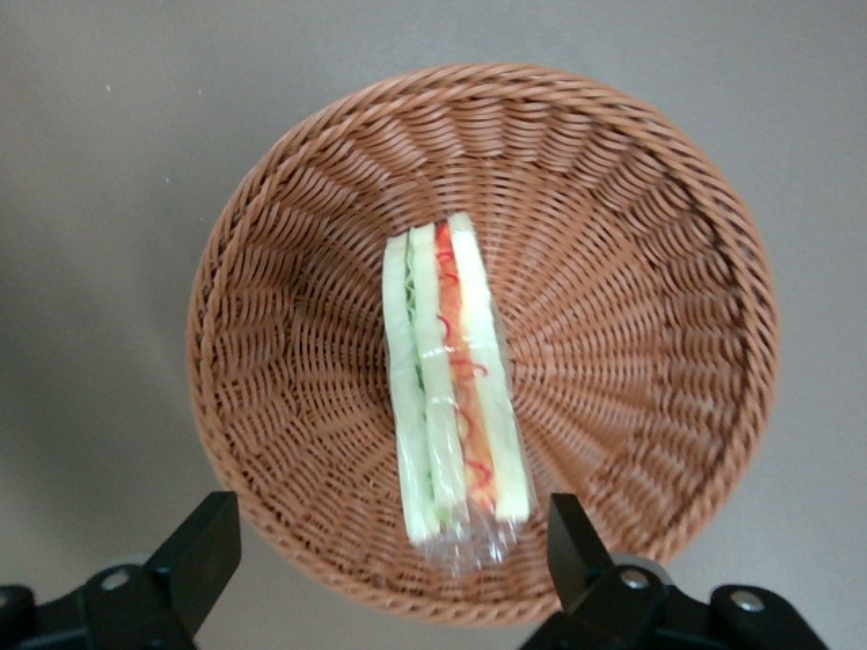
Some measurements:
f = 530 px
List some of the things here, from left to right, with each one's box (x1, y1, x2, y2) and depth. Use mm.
brown wicker basket: [188, 65, 778, 624], 294 mm
wrapped sandwich: [383, 213, 535, 571], 200 mm

